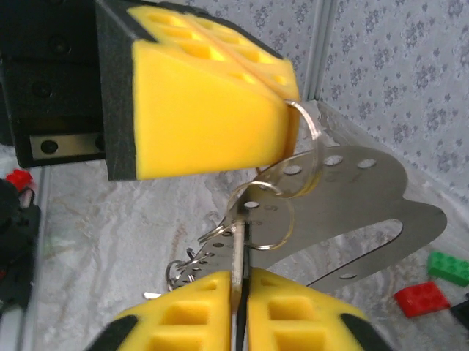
- Which way — left or right — should the gripper slide to line up with the green brick located at <448, 267>?
- Right
- Hey, are your fingertips off to the right of the red brick located at <421, 298>? (Y/N)
- N
- After the gripper moves 360 millimeters in its pointing direction, are the fingertips short of the point level with the red brick located at <421, 298>? (Y/N)
- N
